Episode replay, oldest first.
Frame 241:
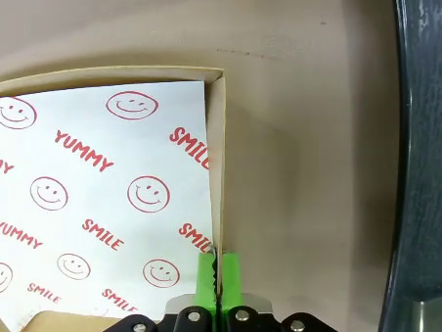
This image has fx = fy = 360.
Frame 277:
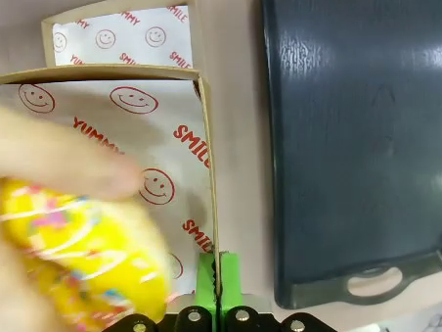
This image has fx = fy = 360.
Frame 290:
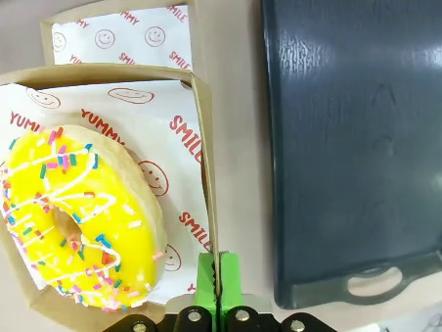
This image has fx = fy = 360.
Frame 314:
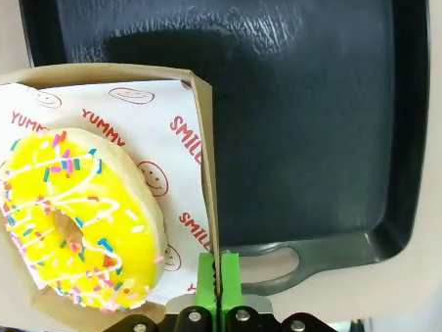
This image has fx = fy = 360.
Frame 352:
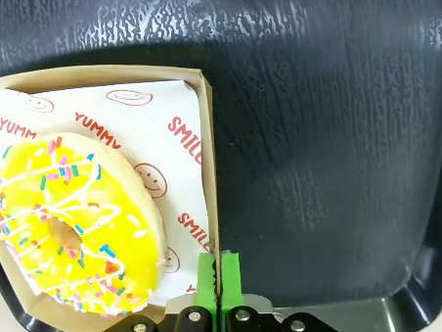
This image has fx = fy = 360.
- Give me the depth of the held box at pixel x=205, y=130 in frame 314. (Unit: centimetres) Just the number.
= 13.0
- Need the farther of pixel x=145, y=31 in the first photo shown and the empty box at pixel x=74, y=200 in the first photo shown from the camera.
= empty box at pixel x=74, y=200 in the first photo shown
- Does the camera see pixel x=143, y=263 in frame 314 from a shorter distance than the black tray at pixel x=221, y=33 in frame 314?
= Yes
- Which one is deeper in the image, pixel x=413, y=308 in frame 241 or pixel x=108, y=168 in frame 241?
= pixel x=413, y=308 in frame 241
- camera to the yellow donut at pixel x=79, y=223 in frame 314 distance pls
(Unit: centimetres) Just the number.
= 13.9
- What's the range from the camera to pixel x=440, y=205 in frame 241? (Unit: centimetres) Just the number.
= 14.0
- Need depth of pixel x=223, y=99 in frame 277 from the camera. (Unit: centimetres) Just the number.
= 32.4
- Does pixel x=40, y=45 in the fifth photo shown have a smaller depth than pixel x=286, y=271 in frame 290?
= Yes
